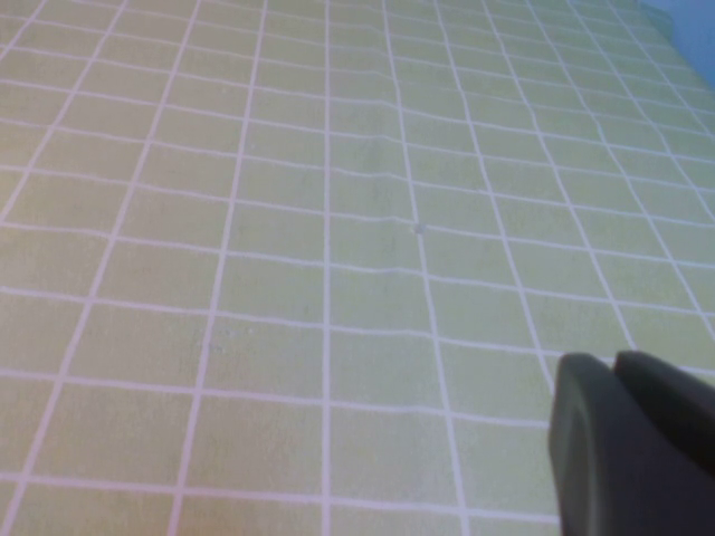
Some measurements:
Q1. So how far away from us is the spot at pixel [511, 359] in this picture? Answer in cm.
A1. 35.2 centimetres

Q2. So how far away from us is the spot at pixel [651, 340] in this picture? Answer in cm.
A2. 37.7 centimetres

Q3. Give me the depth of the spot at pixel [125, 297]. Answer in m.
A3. 0.319 metres

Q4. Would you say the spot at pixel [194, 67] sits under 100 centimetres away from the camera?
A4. yes

